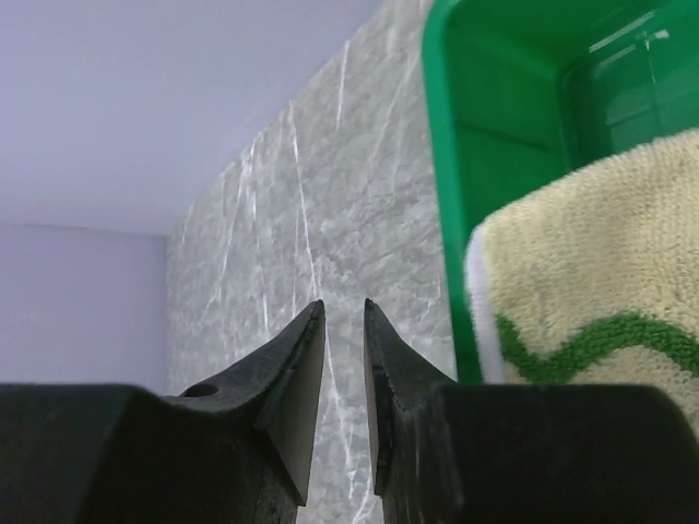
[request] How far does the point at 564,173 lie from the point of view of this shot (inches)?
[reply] 6.3 inches
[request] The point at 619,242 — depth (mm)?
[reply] 94 millimetres
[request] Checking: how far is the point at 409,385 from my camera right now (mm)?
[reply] 77 millimetres
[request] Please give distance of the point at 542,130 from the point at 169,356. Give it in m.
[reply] 0.748 metres
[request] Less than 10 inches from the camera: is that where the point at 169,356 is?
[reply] no
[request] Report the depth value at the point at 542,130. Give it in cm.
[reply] 15.9 centimetres
